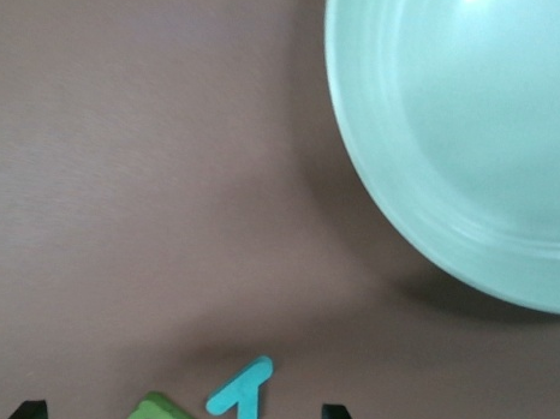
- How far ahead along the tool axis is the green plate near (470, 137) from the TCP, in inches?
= 0.9
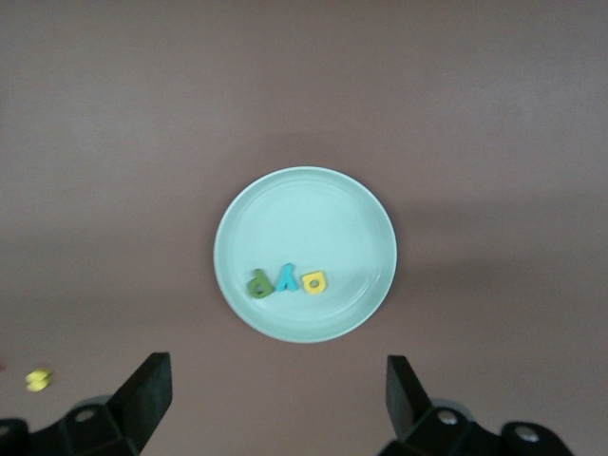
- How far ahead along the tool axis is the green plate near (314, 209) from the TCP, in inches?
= 9.9
